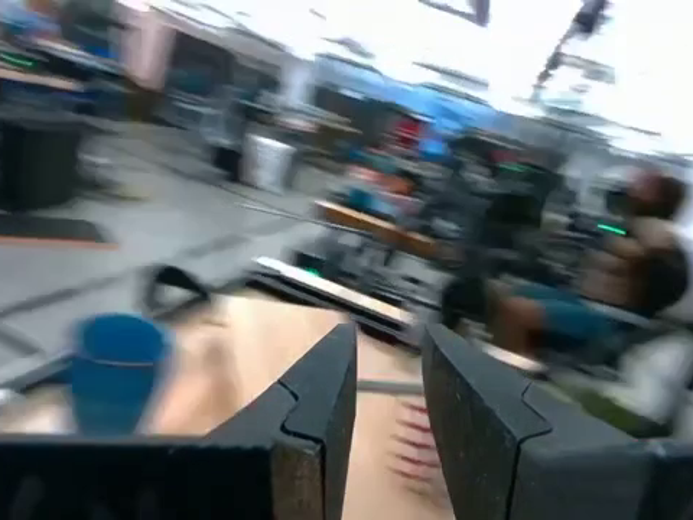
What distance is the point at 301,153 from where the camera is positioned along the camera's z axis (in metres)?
4.669

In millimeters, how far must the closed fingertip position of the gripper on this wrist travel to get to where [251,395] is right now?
398

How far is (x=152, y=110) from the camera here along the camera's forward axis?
470.6 centimetres

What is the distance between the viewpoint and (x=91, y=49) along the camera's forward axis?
381.4 centimetres

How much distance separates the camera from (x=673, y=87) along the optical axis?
368.6cm

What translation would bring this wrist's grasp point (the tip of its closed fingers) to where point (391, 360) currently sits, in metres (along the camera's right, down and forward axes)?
(0.061, 0.138, 0.628)

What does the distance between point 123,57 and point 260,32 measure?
125.9cm

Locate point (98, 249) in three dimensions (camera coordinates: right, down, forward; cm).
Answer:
(-153.8, -6.7, 291.5)

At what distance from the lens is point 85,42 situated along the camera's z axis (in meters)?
3.778

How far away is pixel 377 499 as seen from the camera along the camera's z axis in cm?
39.1

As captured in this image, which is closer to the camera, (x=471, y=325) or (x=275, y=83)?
(x=471, y=325)

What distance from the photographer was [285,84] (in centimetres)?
455.1

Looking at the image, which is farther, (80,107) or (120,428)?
(80,107)

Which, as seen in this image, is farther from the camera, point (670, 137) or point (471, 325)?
point (670, 137)

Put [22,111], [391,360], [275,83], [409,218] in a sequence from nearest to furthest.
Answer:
[391,360] → [409,218] → [22,111] → [275,83]

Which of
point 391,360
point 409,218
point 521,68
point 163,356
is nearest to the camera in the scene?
point 163,356

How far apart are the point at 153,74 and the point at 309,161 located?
5.631 feet

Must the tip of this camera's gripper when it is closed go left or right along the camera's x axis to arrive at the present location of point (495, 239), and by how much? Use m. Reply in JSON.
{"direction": "right", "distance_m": 0.178}

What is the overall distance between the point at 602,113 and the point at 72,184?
416.8 centimetres

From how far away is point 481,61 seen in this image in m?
4.158

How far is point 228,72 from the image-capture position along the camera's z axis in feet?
15.048

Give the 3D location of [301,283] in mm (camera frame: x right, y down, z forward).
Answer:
(-86, 45, 889)

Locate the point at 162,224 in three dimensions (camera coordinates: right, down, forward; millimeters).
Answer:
(-1434, -275, 3663)

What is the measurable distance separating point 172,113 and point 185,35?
745 millimetres

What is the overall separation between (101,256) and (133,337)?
8.967 feet

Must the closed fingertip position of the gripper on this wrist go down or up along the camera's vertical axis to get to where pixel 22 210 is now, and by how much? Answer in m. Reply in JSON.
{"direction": "up", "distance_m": 0.340}

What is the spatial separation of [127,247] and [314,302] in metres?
2.624
